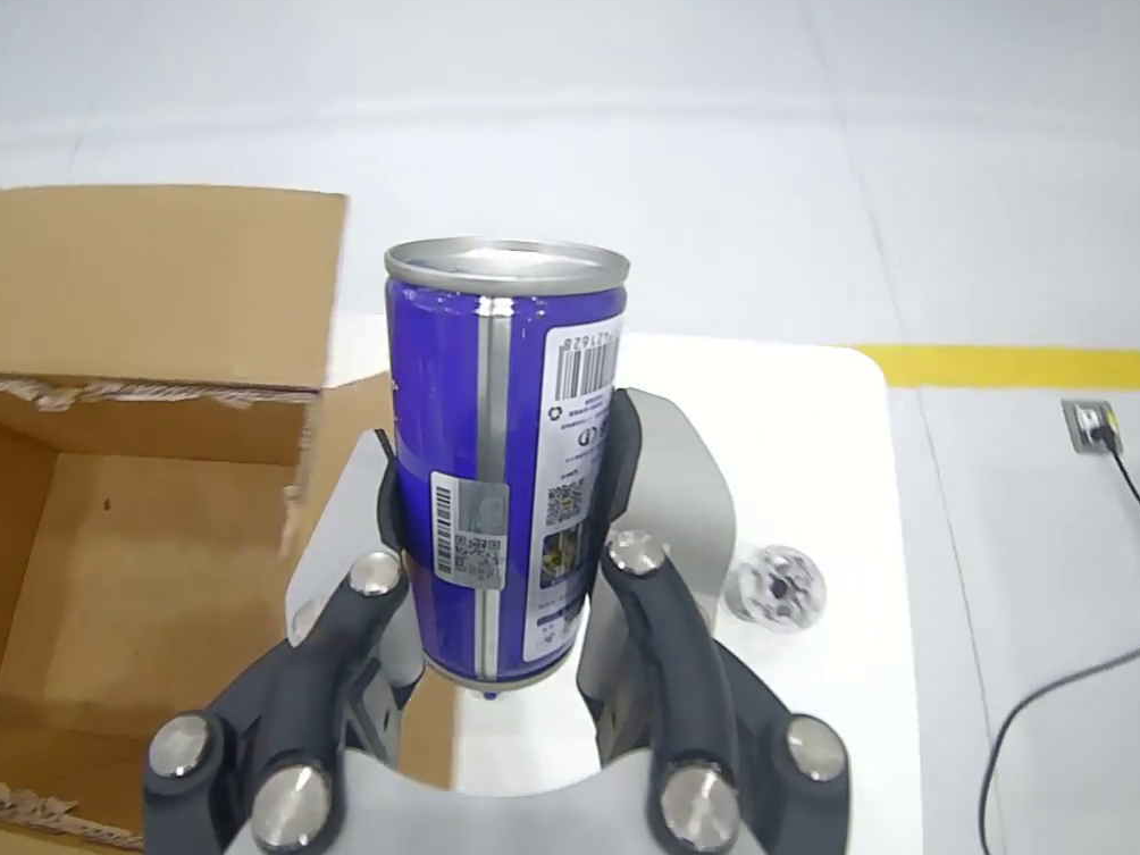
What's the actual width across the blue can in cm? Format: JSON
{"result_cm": 3.6}
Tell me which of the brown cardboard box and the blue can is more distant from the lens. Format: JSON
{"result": "brown cardboard box"}
